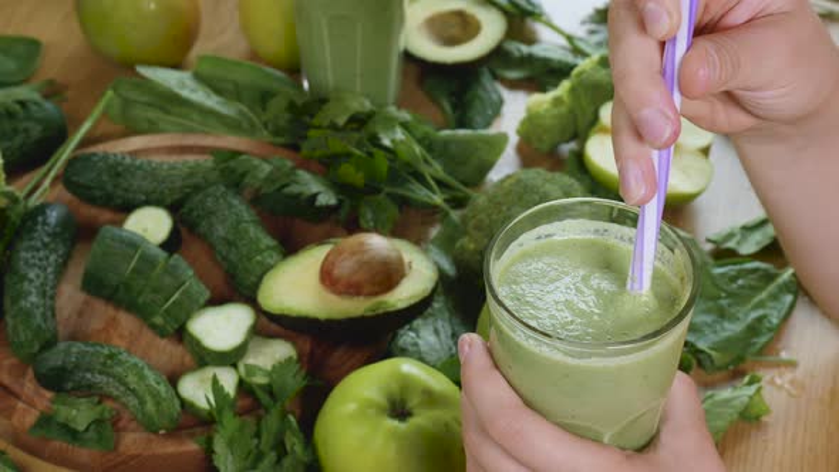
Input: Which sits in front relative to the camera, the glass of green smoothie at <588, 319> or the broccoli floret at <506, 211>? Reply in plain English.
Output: The glass of green smoothie.
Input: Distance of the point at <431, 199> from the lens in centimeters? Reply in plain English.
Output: Its depth is about 84.9 cm.
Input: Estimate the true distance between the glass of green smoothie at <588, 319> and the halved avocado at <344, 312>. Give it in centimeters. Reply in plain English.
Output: Estimated: 19.9 cm.
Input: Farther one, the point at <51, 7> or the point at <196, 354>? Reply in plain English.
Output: That's the point at <51, 7>.
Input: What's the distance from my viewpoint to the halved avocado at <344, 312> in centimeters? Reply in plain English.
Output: Looks like 77.2 cm.
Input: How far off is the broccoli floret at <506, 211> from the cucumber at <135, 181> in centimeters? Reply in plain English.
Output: 23.2 cm
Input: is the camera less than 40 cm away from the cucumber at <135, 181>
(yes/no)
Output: no
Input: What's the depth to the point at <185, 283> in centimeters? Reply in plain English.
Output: Around 80.0 cm.
